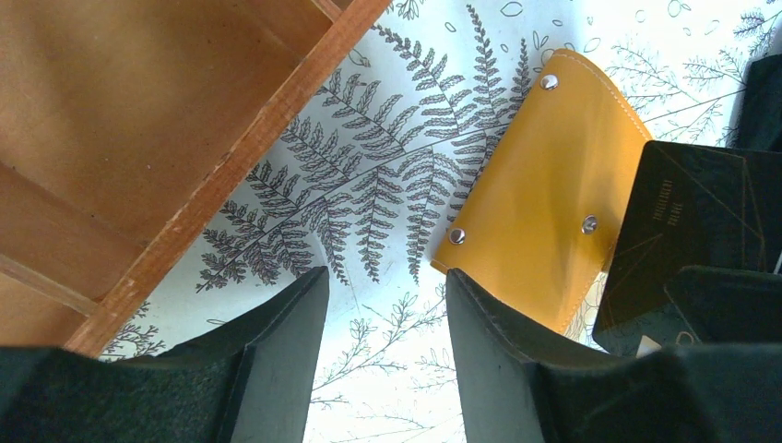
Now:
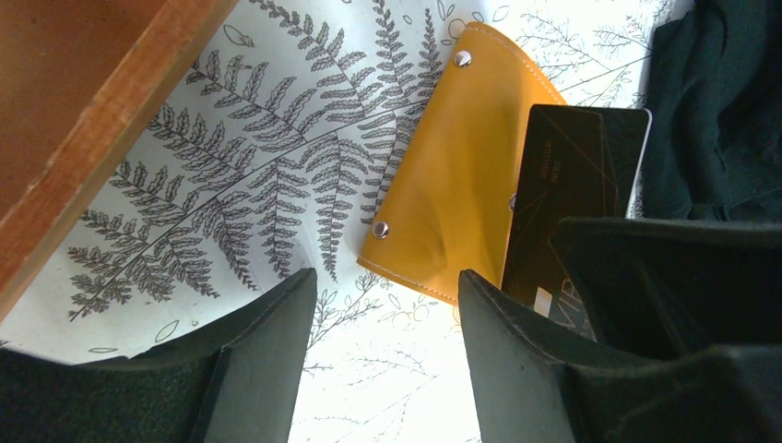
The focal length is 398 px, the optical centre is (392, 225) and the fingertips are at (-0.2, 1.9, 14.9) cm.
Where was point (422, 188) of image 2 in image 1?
[500, 202]
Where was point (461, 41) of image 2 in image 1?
[549, 65]
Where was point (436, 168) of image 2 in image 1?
[515, 184]
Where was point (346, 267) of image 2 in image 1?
[428, 272]
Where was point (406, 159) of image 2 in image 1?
[487, 173]
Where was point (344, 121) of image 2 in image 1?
[440, 137]
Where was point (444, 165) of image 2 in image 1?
[524, 182]
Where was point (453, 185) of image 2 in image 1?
[530, 201]
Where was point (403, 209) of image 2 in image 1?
[480, 219]
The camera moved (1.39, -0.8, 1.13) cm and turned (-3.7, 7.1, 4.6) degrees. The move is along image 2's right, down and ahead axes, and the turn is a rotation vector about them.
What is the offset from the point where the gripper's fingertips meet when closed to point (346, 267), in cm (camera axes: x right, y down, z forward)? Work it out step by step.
Same point in image 1: (428, 272)
Lens distortion: small
With the camera's turn undone = (428, 272) rotated by (3.7, -7.1, -4.6) degrees = (381, 245)
Parallax in x = 381 - 346 = 35 px
Pixels from centre = 381 - 392 = -11 px
Depth = (focal length × move right - pixels from centre × move ahead) / parallax = (398 × 1.39 - (-11) × 1.13) / 35 = (553.22 - (-12.43)) / 35 = 565.65 / 35 = 16.2 cm
Right of the camera = (x - centre x) × depth / focal length = (346 - 392) × 16.2 / 398 = -1.9 cm
Down from the camera = (y - centre y) × depth / focal length = (267 - 225) × 16.2 / 398 = 1.7 cm
Offset = (right, down, depth) - fingertips = (-1.9, 1.7, 16.2) - (-0.2, 1.9, 14.9) = (-1.7, -0.2, 1.3) cm
Is that point where the fingertips would close? maybe
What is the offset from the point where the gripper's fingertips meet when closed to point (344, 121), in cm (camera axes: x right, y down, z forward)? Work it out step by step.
Same point in image 1: (440, 137)
Lens distortion: small
With the camera's turn undone = (440, 137) rotated by (3.7, -7.1, -4.6) degrees = (383, 109)
Parallax in x = 383 - 344 = 39 px
Pixels from centre = 383 - 392 = -9 px
Depth = (focal length × move right - pixels from centre × move ahead) / parallax = (398 × 1.39 - (-9) × 1.13) / 39 = (553.22 - (-10.17)) / 39 = 563.39 / 39 = 14.4 cm
Right of the camera = (x - centre x) × depth / focal length = (344 - 392) × 14.4 / 398 = -1.7 cm
Down from the camera = (y - centre y) × depth / focal length = (121 - 225) × 14.4 / 398 = -3.8 cm
Offset = (right, down, depth) - fingertips = (-1.7, -3.8, 14.4) - (-0.2, 1.9, 14.9) = (-1.5, -5.7, -0.5) cm
Is that point where the fingertips would close? no
